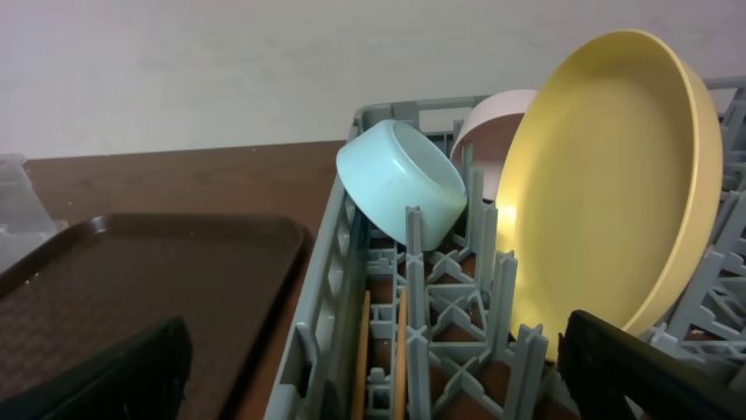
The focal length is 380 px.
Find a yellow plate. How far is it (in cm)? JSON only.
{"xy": [610, 186], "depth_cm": 21.6}
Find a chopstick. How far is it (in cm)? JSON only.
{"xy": [358, 397], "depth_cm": 23.1}
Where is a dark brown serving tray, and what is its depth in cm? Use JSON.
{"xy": [131, 270], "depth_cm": 38.2}
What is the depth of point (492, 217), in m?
0.258
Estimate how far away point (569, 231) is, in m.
0.248
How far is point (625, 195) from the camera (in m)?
0.204
